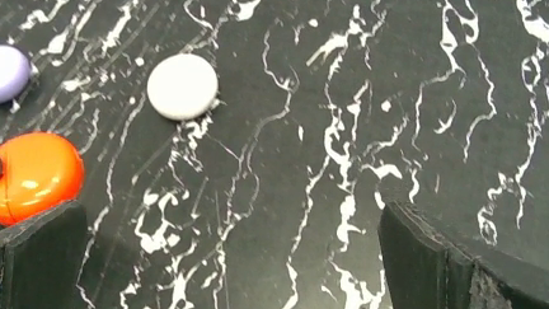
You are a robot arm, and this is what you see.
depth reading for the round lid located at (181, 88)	34 centimetres
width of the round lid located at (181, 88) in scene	5 centimetres
